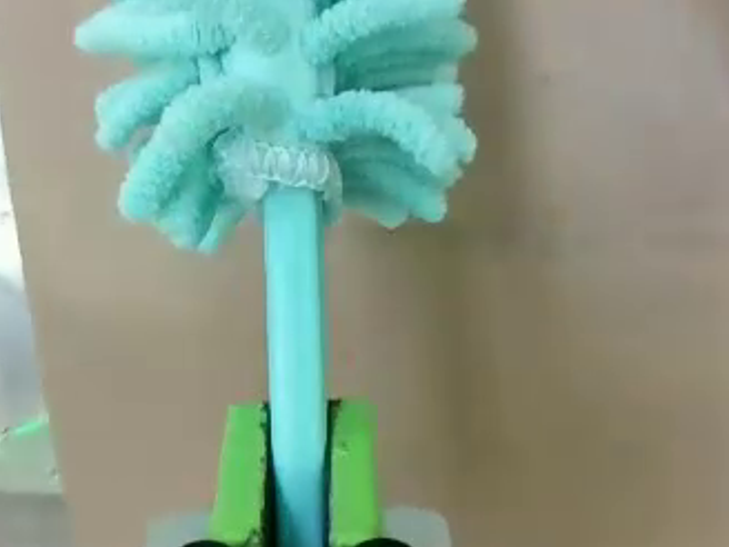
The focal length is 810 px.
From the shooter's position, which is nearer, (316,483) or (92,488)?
(316,483)

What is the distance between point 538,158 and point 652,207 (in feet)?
0.19

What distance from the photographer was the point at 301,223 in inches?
5.52

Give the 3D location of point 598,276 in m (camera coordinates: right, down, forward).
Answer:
(0.108, 0.002, 0.359)

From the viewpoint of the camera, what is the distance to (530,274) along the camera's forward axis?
1.202 feet

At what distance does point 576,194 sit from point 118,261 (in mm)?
236

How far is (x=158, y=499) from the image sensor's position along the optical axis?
1.398 feet

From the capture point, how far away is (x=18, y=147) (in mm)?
417

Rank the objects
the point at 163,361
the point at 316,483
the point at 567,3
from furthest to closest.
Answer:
the point at 163,361
the point at 567,3
the point at 316,483

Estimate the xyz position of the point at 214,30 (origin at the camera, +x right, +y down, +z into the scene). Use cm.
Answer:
(-2.6, -4.3, 13.6)

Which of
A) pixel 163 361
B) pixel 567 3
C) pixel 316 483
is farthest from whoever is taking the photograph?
pixel 163 361

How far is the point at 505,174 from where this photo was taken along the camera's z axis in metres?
0.36

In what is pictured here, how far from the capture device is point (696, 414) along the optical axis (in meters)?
0.36

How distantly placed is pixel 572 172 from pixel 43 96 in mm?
282

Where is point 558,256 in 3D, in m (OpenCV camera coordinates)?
(0.090, -0.007, 0.363)

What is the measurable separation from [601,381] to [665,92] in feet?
0.45

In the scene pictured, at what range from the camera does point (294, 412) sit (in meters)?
0.14

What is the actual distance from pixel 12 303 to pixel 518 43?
43.5cm

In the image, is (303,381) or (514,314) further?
(514,314)

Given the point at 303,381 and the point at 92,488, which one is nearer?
the point at 303,381

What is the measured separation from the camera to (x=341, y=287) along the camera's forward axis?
0.39 meters

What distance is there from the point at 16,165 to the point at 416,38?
34.4cm

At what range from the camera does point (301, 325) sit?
0.14 metres
